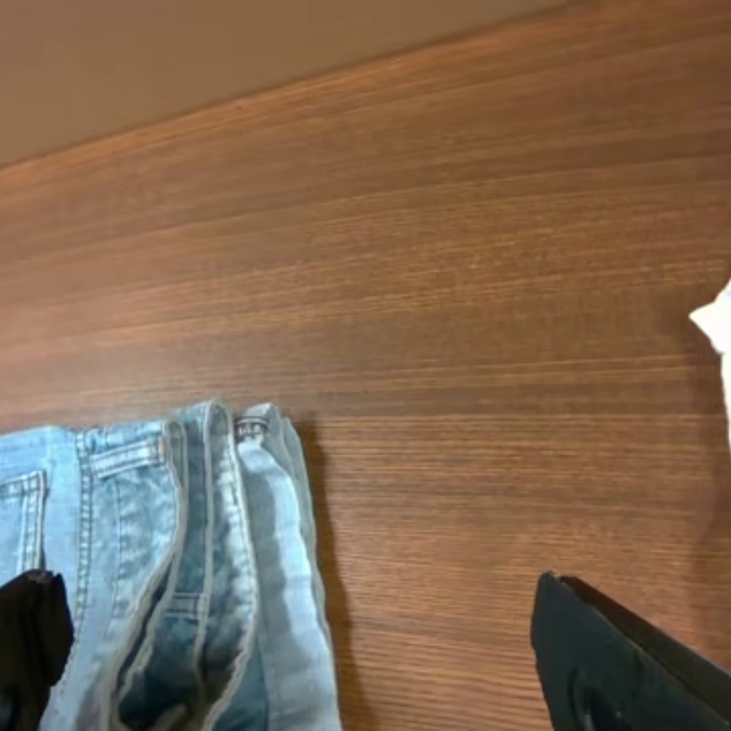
Straight-line distance, gripper fingertips to the denim located at (x=155, y=506), in mm?
247
